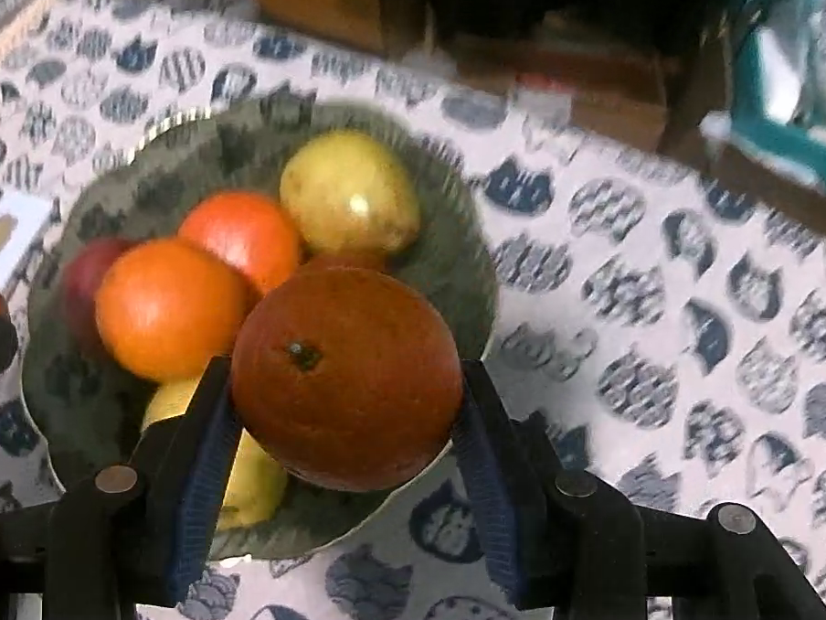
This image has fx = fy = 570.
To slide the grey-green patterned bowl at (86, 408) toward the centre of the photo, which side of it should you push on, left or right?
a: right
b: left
b
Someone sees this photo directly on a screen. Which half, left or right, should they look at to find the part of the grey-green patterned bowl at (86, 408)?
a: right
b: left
b
